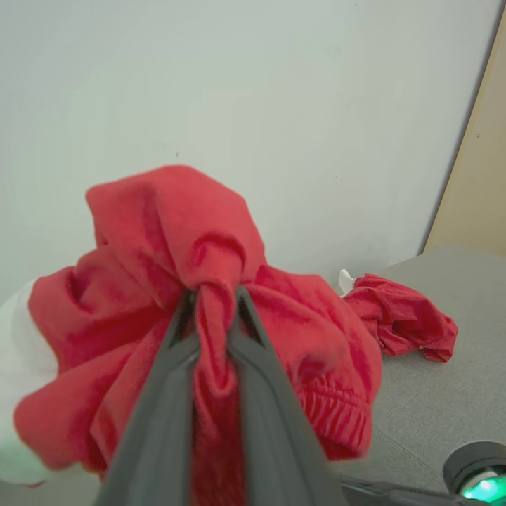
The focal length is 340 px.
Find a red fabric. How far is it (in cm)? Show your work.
Position in the image: (411, 327)
Edge pixels: (352, 289), (451, 357)
Span in the image = √((451 − 352)² + (357 − 289)²) = 120 px
True span ≈ 17.7 cm
Depth = focal length × true span ÷ span in the image = 340 × 17.7 ÷ 120 = 50.1 cm
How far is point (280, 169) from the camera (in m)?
0.844
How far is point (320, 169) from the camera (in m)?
0.944
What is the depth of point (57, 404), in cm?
10.2
